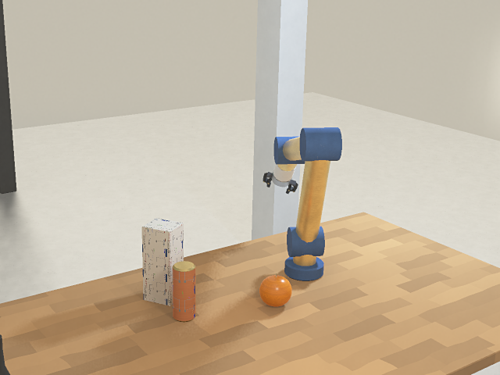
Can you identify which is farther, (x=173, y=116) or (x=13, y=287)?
(x=173, y=116)

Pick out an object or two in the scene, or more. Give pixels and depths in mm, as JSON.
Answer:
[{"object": "box", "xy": [161, 258], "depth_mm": 1823}]

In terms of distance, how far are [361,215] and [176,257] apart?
33.47 inches

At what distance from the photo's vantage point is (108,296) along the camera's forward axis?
189.4 cm

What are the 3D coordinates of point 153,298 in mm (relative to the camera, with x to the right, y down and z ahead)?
(-235, 271, 1866)

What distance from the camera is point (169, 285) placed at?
6.019ft

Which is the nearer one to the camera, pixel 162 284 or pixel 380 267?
pixel 162 284

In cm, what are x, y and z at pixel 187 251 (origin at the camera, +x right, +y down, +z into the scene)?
(-31.5, 32.2, 388.3)

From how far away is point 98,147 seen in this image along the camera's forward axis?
5.723 m

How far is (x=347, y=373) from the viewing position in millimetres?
1586

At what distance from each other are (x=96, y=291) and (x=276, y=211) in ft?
5.983

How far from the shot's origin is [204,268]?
6.782 ft

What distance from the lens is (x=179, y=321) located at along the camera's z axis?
1.779 metres

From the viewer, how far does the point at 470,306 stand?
1888 millimetres

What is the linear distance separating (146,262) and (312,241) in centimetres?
43.7

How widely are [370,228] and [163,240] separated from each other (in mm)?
817

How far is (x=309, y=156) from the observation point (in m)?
1.798

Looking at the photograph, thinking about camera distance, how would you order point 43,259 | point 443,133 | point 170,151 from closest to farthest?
point 43,259
point 170,151
point 443,133
